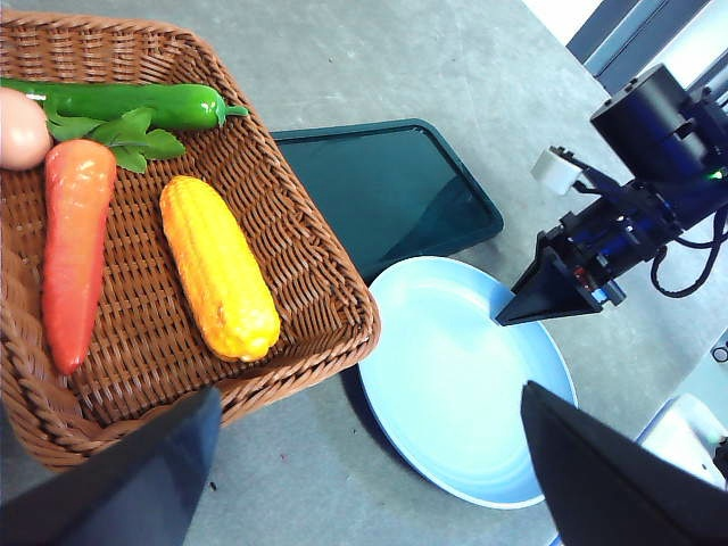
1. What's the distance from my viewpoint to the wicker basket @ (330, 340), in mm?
Approx. 319 mm.
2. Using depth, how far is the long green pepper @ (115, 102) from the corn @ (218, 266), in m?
Approx. 0.141 m.
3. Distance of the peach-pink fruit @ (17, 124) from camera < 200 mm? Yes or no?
No.
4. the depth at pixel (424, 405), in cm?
Approx. 38.2 cm.
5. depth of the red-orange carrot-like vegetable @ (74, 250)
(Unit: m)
Approx. 0.283 m.
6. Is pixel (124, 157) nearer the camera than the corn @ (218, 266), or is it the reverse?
The corn @ (218, 266).
